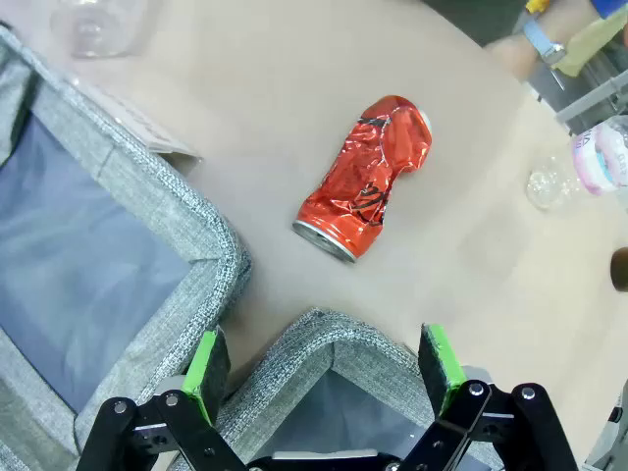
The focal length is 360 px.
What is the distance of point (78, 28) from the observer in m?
0.256

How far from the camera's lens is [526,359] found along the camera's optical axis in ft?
0.914

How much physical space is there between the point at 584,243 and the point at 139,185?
422 millimetres

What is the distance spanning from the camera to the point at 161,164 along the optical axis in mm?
161

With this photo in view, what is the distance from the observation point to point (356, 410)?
0.772ft

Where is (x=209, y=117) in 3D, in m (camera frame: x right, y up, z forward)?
(-0.084, 0.100, 0.264)

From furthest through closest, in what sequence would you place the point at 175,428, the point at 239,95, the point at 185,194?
the point at 239,95 > the point at 185,194 > the point at 175,428

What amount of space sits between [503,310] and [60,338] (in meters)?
0.371

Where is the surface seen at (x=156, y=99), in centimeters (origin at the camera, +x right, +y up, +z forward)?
(-13.2, 11.9, 26.0)

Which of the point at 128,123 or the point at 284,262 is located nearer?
the point at 128,123

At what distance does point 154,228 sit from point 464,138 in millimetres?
272

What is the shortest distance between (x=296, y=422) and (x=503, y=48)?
432mm

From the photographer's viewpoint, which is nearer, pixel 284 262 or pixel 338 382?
pixel 338 382

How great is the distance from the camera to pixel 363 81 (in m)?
0.289

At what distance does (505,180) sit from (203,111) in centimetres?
27.6

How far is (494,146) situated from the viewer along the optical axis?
30.1cm

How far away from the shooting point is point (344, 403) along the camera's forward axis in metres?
0.234

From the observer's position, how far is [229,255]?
156mm

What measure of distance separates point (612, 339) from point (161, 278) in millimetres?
475

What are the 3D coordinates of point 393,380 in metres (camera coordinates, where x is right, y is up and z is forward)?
(0.057, -0.099, 0.236)

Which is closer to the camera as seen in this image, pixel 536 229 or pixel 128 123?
pixel 128 123

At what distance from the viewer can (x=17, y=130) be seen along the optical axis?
0.217 m

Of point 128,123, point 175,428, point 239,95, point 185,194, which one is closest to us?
point 175,428
